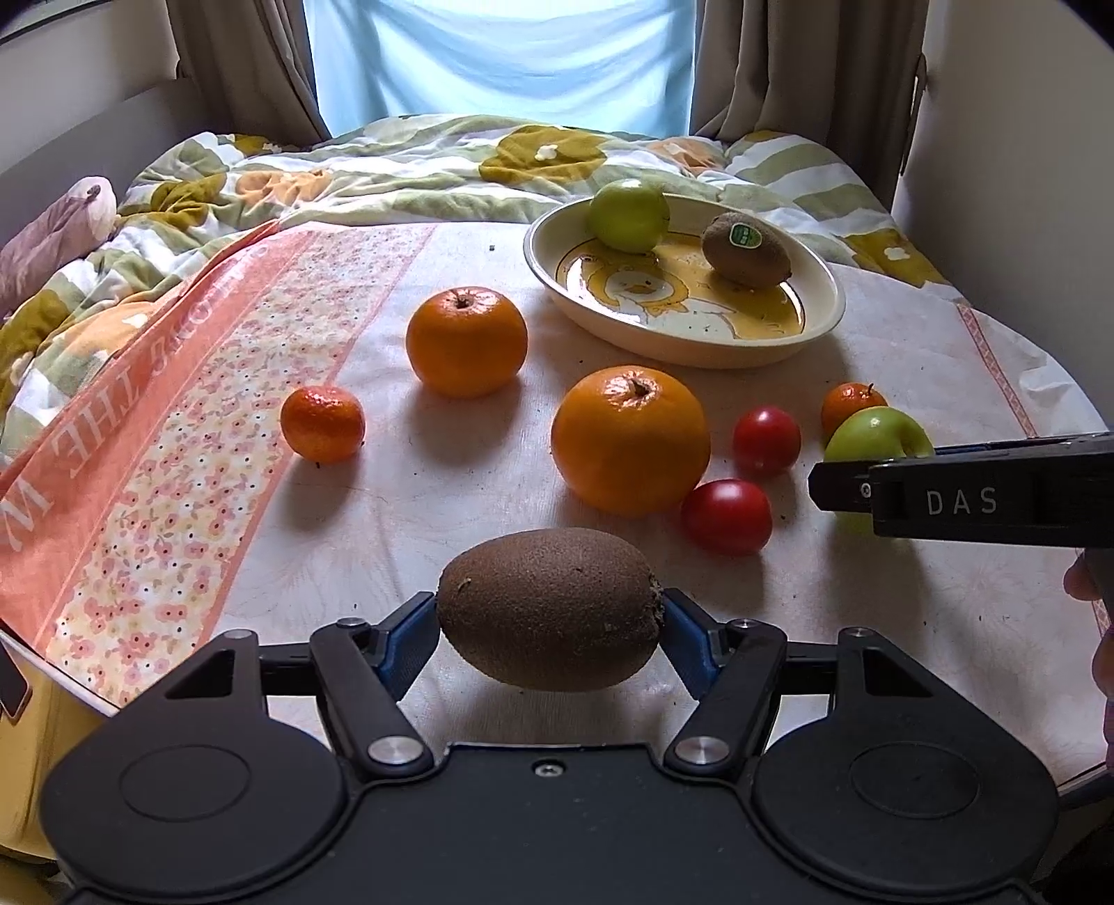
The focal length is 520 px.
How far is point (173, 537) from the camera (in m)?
0.200
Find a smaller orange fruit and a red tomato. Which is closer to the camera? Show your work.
Smaller orange fruit: pixel (322, 419), depth: about 20.7 cm
Red tomato: pixel (725, 516), depth: about 18.5 cm
Compare the depths: 18.5 < 20.7
Answer: red tomato
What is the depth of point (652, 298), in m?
0.298
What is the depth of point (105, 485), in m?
0.217
